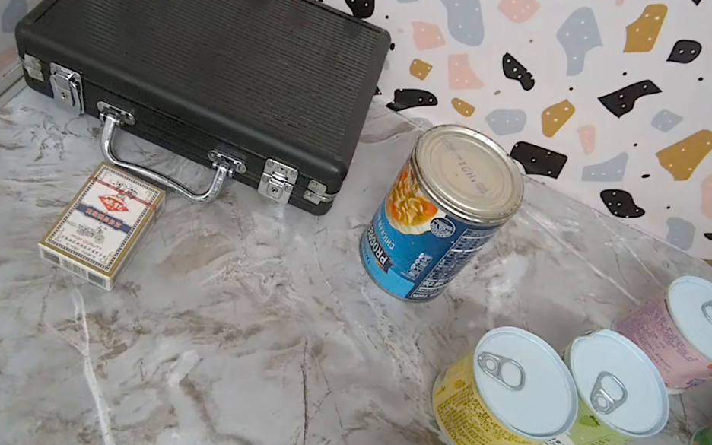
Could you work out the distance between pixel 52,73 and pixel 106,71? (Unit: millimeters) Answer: It comes to 50 mm.
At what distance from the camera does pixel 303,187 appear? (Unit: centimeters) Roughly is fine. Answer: About 43 cm.
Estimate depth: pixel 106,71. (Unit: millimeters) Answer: Pixel 106,71 sits about 395 mm away.
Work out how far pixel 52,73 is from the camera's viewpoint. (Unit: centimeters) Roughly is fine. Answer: I'd estimate 40 cm.
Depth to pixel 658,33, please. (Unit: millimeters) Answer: Roughly 509 mm from the viewpoint.
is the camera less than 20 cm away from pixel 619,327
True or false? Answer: False.
